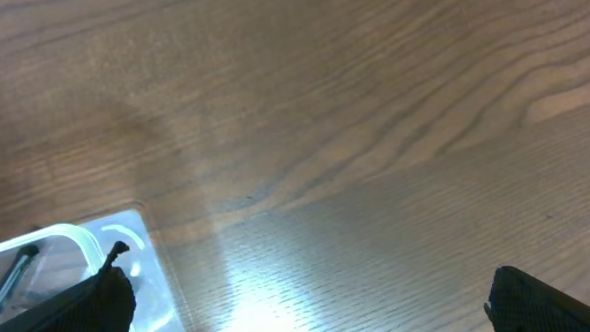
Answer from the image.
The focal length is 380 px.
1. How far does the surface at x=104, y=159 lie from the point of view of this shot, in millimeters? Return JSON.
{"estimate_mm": 323}
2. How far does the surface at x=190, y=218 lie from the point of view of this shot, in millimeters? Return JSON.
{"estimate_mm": 325}
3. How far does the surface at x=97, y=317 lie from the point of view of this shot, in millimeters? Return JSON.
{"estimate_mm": 85}
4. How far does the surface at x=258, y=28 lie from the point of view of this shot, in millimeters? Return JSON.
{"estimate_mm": 309}
